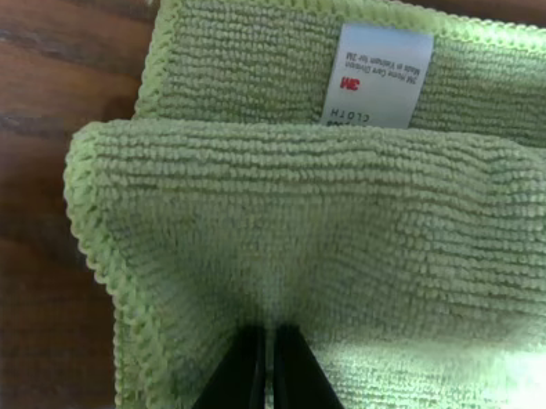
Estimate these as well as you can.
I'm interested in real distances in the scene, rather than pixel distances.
(1) Distance from the point at <290, 174> to the point at <212, 383>? Round it.
Solution: about 0.03 meters
(2) How far apart, point to point, are the point at <490, 189> and the point at <353, 281>? Round it.
Solution: about 0.03 meters
(3) Give me the depth of the point at <290, 174>. Round it.
Solution: about 0.07 meters
(4) Estimate the distance that separates the point at <217, 148> and the point at <516, 355>. Round it.
Solution: about 0.07 meters
(5) Of the point at <212, 383> and the point at <516, 355>, is the latter farther from the camera?
Solution: yes
(6) How far off is the point at <437, 154> from whoever took this picture? Round it.
Solution: about 0.08 meters
(7) Please tell me the depth of the point at <353, 281> as seen from the camera. Round it.
Solution: about 0.08 meters
(8) What's the distance to the point at <490, 189> from the camera position? Round it.
Solution: about 0.08 meters
